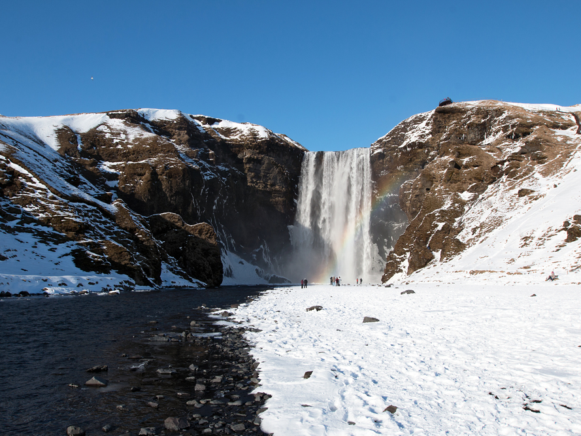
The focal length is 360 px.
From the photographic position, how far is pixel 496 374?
742 centimetres

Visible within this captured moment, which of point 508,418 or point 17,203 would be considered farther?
point 17,203

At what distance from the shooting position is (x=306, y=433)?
17.4 feet

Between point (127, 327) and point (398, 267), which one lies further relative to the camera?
point (398, 267)

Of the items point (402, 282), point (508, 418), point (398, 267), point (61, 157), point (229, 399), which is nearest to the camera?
point (508, 418)

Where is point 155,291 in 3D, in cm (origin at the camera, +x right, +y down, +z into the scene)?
(-1439, 782, 3816)

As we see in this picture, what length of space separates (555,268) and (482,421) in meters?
29.1

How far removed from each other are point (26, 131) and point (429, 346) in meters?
79.7

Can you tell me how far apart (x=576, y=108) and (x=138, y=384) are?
8569cm

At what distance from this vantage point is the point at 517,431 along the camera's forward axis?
512cm

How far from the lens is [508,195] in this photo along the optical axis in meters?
46.3

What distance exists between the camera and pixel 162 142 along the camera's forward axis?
74318mm

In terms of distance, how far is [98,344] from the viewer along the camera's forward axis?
37.8ft

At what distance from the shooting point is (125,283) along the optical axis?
37394mm

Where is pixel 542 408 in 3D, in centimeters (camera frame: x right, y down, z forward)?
(395, 299, 578)

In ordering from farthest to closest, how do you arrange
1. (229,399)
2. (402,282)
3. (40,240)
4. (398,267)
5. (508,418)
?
(398,267) → (402,282) → (40,240) → (229,399) → (508,418)

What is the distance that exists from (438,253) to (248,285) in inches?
1230

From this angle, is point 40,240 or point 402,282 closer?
point 40,240

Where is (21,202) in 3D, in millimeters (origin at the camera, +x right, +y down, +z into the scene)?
(-30043, -1671, 39463)

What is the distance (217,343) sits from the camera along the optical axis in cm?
1193

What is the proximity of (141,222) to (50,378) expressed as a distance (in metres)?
48.0

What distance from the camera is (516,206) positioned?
145ft

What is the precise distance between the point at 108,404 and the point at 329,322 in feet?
31.3
